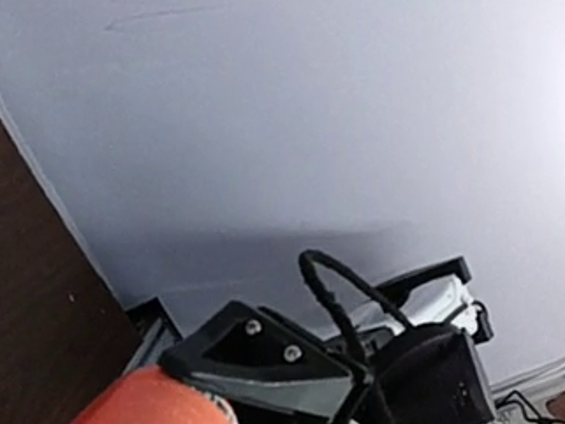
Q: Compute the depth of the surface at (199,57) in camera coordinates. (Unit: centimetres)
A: The depth is 65.7 centimetres.
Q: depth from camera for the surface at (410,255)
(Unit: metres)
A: Estimated at 0.696 metres.
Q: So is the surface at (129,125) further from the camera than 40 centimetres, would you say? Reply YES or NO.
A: YES.
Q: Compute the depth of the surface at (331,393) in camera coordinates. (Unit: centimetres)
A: It's about 22.0 centimetres away.
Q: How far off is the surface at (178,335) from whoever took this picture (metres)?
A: Roughly 0.787 metres from the viewpoint.
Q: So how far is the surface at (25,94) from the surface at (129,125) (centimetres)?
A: Somewhere around 15.0 centimetres.
